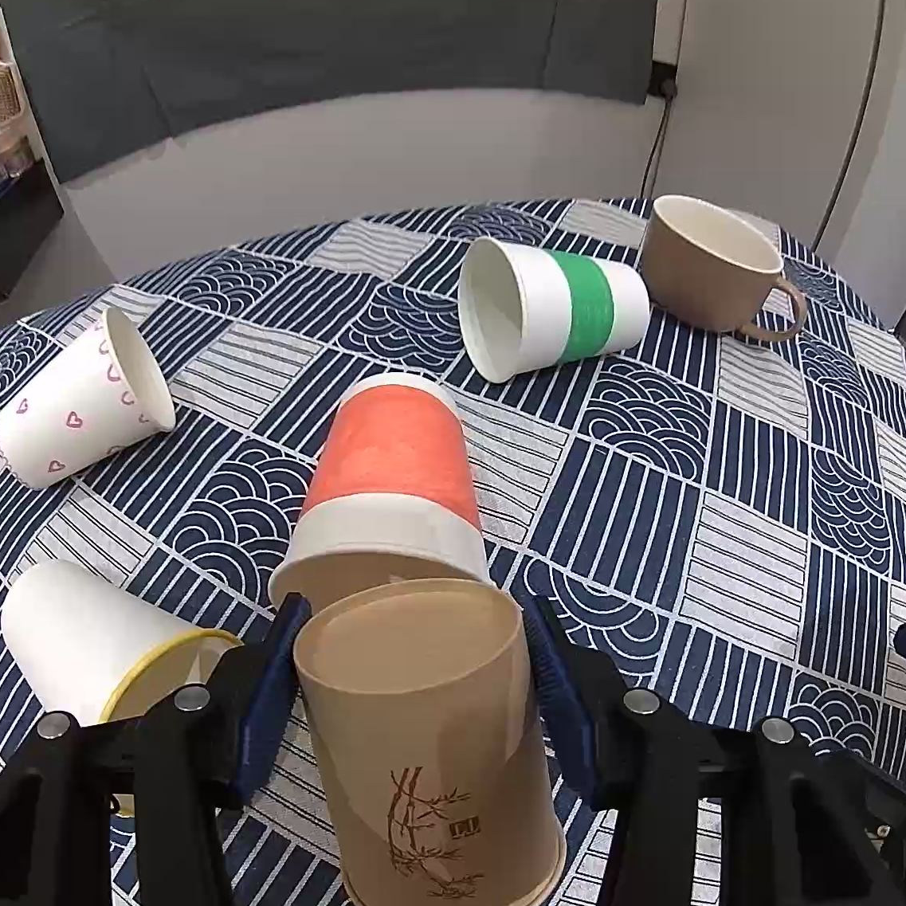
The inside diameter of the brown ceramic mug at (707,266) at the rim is 3.5 inches.
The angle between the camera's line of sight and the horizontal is 54 degrees.
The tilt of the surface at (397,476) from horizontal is 18 degrees.
